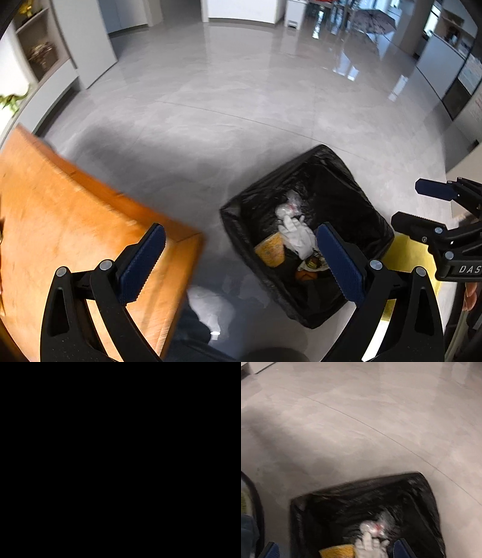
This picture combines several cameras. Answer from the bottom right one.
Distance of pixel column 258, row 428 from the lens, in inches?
Roughly 34.1 inches
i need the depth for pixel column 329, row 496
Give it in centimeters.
Roughly 39.6 centimeters
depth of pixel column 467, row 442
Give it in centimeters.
Roughly 74.1 centimeters
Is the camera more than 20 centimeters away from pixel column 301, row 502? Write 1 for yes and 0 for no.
1
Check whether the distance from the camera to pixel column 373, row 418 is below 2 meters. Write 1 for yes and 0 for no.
1
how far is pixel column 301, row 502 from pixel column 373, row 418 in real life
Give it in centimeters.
Roughly 56.6 centimeters
